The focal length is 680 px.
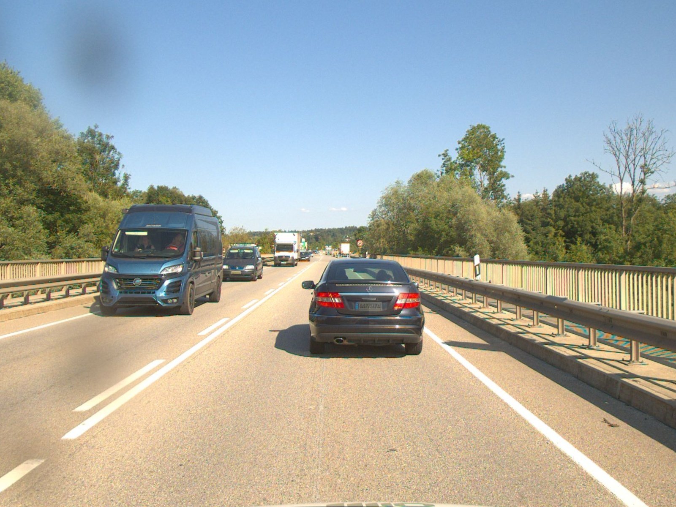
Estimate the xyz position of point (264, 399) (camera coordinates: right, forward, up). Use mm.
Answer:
(-761, 7068, -1440)

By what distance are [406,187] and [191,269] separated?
174 feet

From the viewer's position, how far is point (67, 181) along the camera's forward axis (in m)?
44.7

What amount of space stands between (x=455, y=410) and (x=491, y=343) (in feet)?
15.8

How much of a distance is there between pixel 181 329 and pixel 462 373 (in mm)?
6600

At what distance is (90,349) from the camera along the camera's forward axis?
1050 cm

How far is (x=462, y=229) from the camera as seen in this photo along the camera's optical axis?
194ft

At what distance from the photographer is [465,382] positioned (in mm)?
8044

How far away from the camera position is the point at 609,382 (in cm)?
757

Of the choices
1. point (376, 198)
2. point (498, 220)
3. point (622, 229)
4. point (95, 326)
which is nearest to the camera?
point (95, 326)

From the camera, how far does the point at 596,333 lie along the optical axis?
9.53m

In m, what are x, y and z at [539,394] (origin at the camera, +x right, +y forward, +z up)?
(2.17, 7.32, -1.44)

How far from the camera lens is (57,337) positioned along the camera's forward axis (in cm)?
1195

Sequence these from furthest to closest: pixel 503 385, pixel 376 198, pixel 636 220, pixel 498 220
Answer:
pixel 636 220 → pixel 376 198 → pixel 498 220 → pixel 503 385

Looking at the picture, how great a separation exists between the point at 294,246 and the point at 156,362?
57972 mm

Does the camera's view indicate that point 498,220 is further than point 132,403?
Yes

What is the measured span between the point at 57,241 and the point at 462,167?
47.5m

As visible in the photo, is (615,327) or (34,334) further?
(34,334)

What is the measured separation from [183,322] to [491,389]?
28.7ft

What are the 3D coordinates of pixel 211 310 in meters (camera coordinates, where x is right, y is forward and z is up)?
(-3.23, 17.50, -1.39)

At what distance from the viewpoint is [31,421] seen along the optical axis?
6156mm

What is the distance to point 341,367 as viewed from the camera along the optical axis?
8.94 m

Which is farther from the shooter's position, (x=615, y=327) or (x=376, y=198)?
(x=376, y=198)
